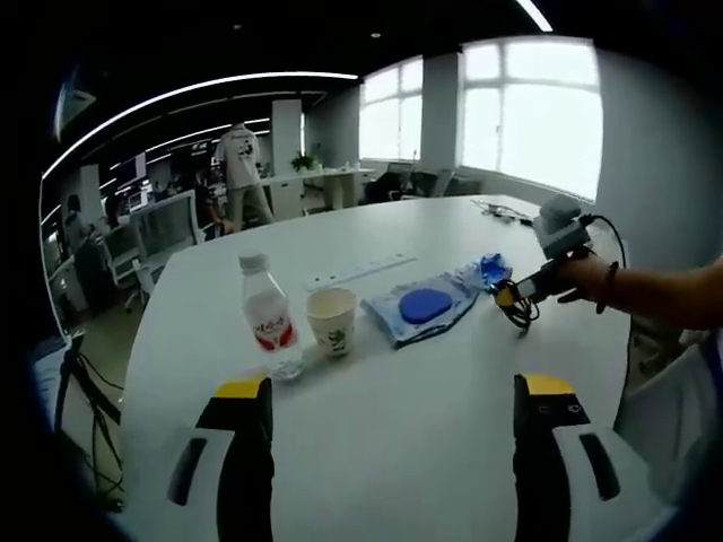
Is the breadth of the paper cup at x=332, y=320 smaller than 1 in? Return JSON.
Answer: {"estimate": false}
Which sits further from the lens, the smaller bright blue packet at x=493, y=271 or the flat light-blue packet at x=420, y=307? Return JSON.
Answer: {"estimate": "smaller bright blue packet"}
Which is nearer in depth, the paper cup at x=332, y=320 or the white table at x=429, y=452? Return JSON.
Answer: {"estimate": "white table"}
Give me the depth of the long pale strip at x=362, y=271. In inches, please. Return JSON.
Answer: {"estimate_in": 21.9}
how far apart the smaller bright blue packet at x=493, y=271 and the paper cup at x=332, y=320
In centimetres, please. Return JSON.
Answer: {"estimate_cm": 41.2}
